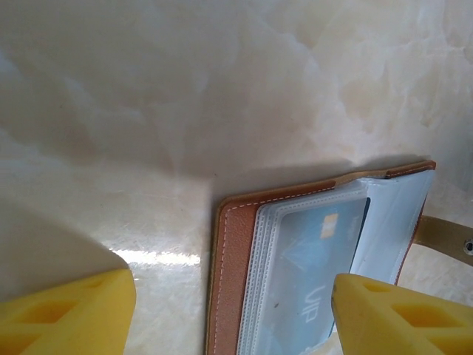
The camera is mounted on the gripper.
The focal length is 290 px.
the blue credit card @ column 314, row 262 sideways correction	right by 36 mm
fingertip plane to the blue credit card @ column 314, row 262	30 mm
